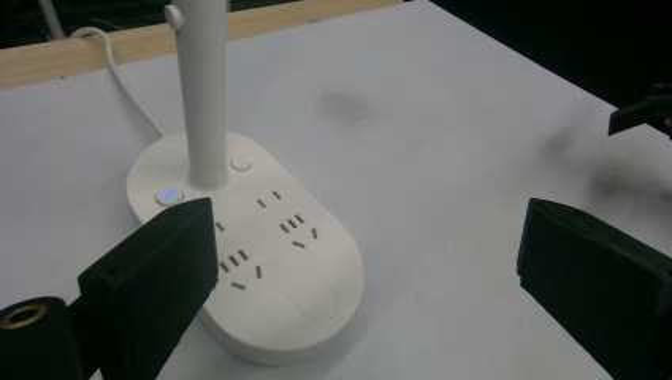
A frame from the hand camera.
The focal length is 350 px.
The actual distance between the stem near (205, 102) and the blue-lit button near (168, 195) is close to 0.071 meters.
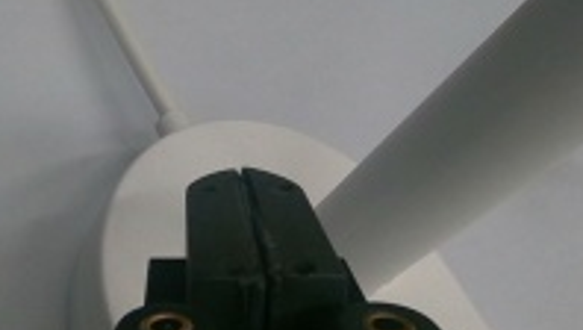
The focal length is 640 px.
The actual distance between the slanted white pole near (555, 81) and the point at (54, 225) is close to 0.124 meters.
